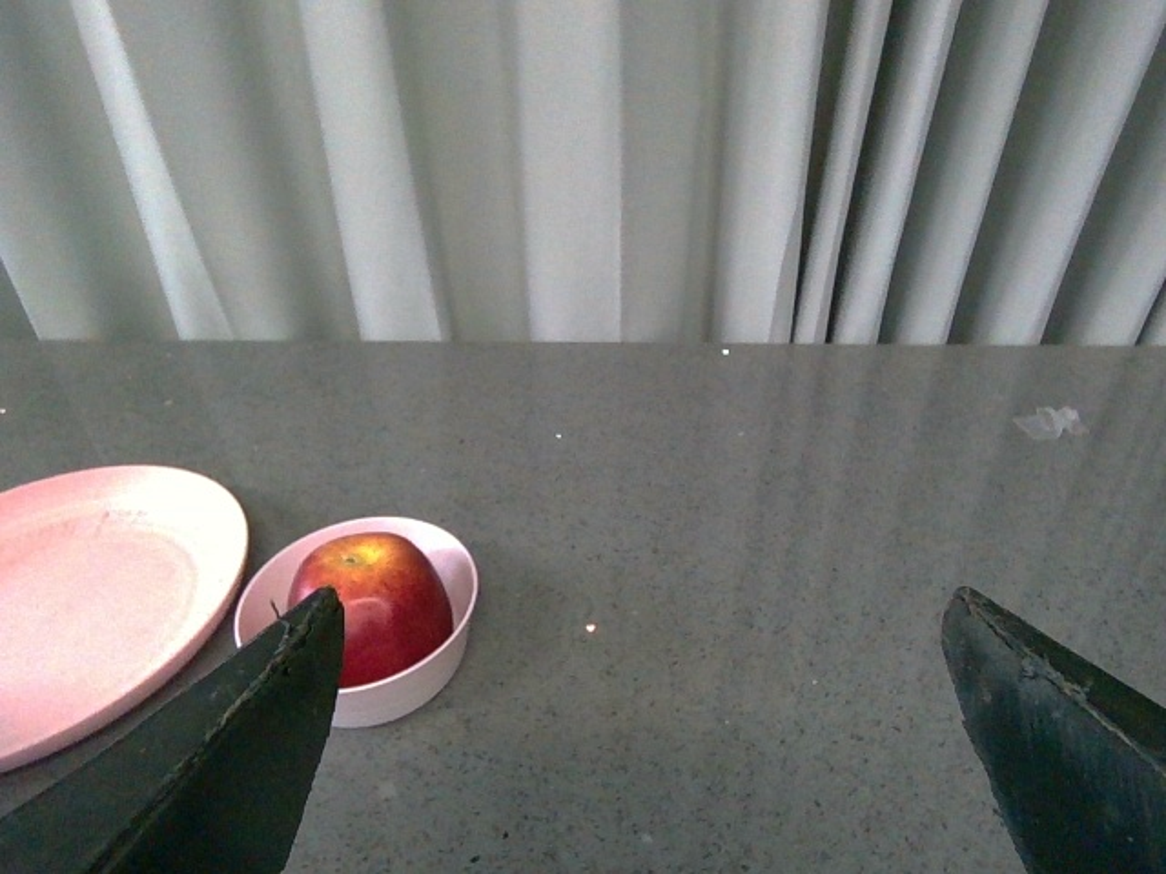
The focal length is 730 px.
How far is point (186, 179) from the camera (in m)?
0.63
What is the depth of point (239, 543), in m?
0.44
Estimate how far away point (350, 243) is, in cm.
68.1
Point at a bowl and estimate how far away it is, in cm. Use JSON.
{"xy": [414, 676], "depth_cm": 33.6}
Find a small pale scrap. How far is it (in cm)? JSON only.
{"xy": [1050, 423], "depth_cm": 59.0}
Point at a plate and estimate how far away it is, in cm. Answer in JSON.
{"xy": [99, 590], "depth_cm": 43.1}
